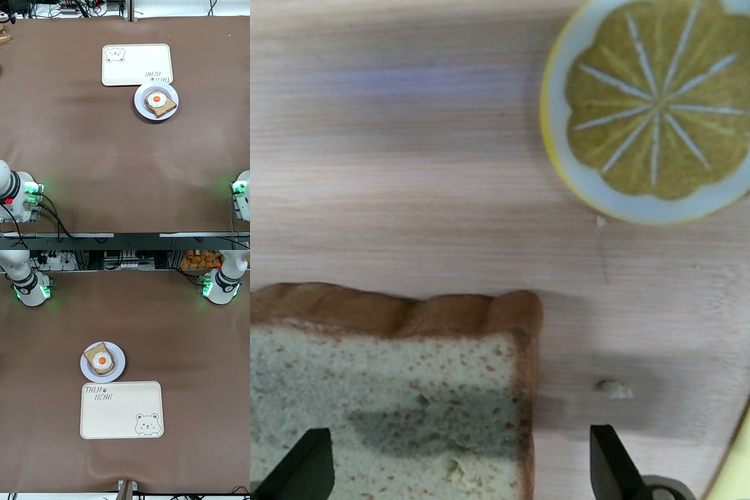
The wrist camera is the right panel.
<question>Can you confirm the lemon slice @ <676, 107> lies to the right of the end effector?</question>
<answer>Yes</answer>
